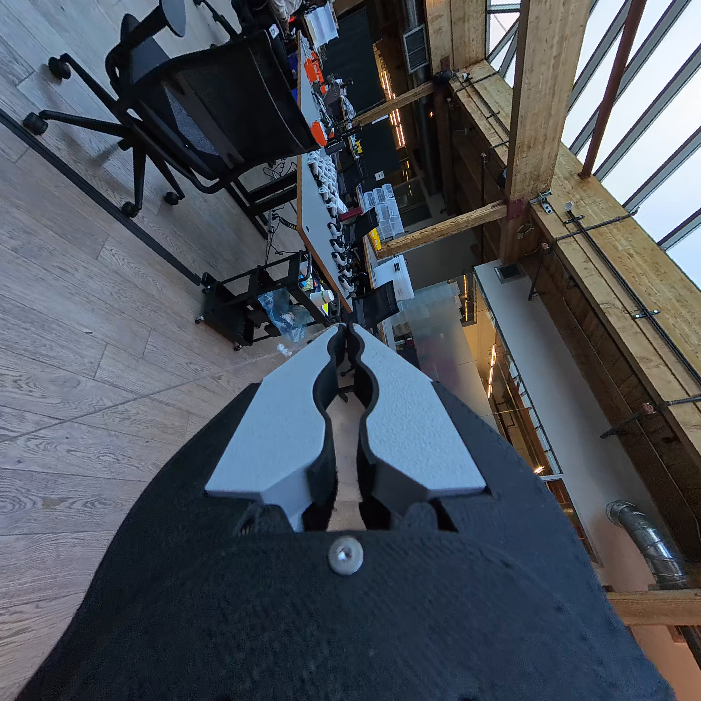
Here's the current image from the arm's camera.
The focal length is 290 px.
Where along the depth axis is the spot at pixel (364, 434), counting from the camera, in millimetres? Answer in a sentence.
The spot at pixel (364, 434) has a depth from the camera of 77 millimetres.
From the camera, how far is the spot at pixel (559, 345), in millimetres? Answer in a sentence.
Measured from the camera, the spot at pixel (559, 345) is 4607 millimetres away.
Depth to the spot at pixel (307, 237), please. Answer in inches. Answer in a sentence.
Seen from the camera, the spot at pixel (307, 237) lies at a depth of 60.9 inches.
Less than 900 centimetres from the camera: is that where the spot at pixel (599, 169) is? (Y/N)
Y.
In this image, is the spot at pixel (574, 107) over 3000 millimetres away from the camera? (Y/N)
Y.
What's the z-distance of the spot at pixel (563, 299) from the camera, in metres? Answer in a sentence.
Measured from the camera, the spot at pixel (563, 299) is 4.861 metres away.
